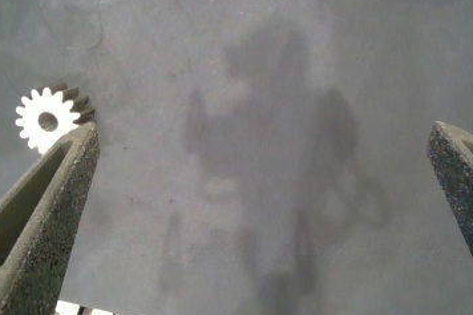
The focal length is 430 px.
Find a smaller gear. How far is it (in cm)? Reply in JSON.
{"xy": [53, 110], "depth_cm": 31.5}
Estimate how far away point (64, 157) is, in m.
0.11
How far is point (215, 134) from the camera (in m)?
0.34
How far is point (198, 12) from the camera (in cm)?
31.6
